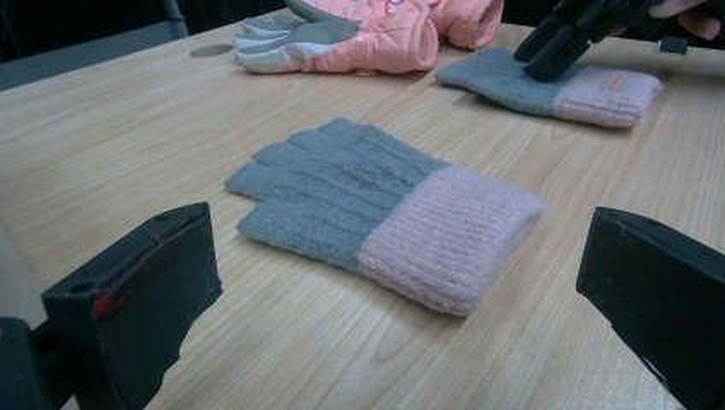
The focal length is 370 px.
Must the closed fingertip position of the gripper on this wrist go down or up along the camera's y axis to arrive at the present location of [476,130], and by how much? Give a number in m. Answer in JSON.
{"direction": "up", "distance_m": 0.059}

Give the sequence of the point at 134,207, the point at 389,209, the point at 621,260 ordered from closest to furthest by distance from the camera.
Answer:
the point at 621,260 < the point at 389,209 < the point at 134,207

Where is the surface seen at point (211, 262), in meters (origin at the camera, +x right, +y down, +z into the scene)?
(-0.038, 0.014, 0.092)

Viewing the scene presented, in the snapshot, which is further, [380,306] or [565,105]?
[565,105]

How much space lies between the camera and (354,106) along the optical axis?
294 millimetres

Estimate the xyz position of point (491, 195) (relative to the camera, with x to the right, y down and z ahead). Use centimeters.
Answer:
(5.7, -0.4, 16.4)

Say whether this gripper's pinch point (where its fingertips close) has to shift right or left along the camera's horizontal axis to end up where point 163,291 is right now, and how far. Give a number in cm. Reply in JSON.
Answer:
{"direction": "left", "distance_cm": 4.9}

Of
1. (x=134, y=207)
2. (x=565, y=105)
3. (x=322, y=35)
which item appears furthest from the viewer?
(x=322, y=35)

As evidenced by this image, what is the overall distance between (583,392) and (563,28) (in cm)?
24.9

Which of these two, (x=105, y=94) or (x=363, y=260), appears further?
(x=105, y=94)

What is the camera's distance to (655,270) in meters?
0.068

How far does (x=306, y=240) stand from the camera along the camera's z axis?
6.68 inches

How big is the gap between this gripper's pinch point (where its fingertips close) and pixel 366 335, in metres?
0.051

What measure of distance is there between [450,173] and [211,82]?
275mm

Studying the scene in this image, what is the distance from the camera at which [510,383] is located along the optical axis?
0.124 metres

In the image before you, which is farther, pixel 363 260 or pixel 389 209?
pixel 389 209

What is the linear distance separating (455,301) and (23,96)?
44.9 centimetres

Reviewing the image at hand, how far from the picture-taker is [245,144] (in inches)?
10.23

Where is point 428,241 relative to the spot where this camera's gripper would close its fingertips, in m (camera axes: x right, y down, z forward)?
(0.017, 0.007, 0.039)

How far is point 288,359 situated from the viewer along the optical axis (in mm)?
135

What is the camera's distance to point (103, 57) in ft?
4.194

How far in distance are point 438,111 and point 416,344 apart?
191 millimetres

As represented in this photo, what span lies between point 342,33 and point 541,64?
17.1 centimetres

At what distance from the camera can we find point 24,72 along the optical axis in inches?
45.60

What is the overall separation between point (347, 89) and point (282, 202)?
16.4cm

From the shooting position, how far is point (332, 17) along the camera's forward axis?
1.155 feet

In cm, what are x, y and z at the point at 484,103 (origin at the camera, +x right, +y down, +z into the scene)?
(9.4, -7.9, 28.5)
